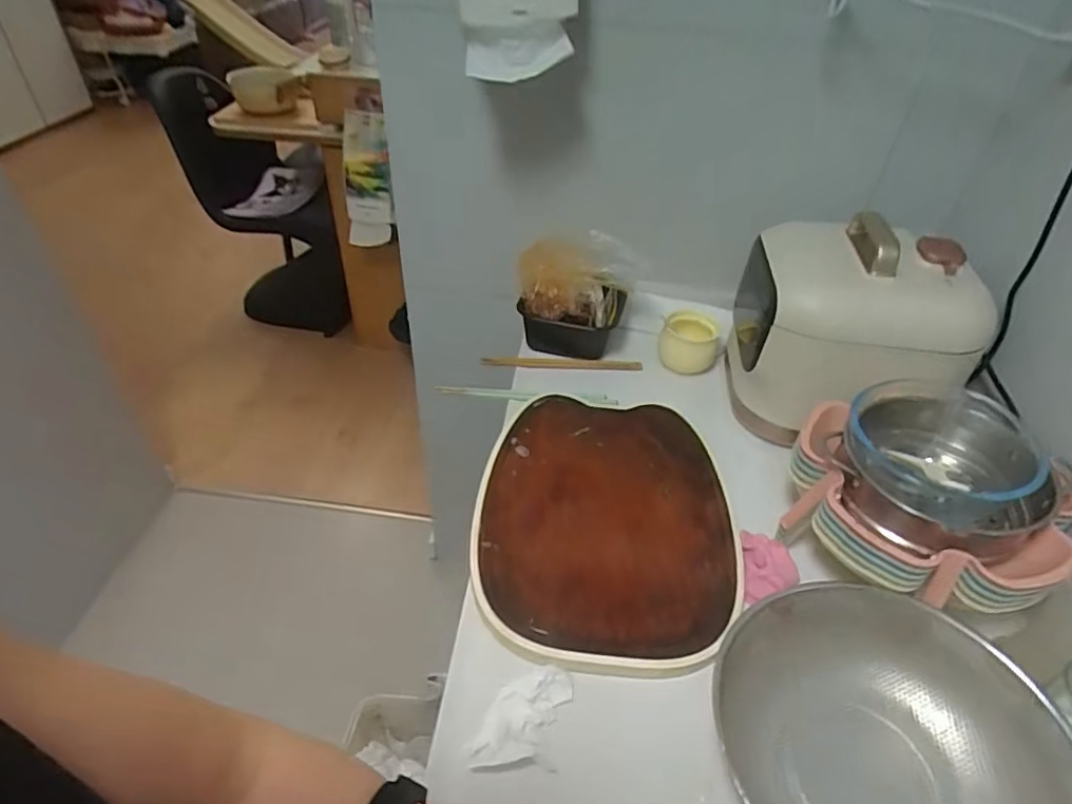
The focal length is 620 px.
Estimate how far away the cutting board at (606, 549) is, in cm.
69.9
